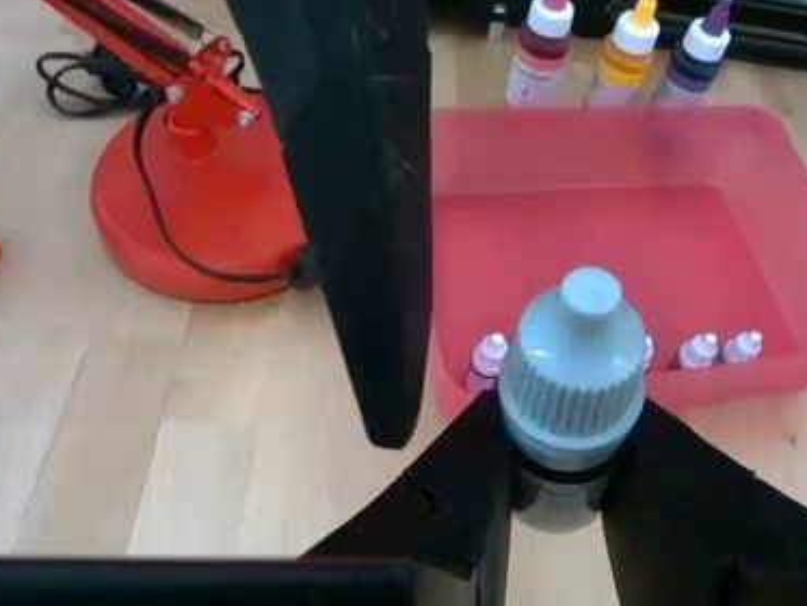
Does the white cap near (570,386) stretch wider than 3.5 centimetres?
No
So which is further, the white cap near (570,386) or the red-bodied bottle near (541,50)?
The red-bodied bottle
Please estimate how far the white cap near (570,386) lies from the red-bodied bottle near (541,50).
41.1 centimetres
